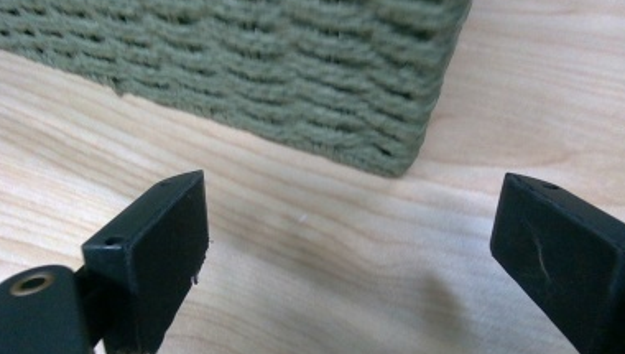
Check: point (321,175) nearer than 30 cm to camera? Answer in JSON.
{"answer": true}
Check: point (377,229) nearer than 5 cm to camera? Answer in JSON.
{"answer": false}
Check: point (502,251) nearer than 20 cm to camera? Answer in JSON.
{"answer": true}
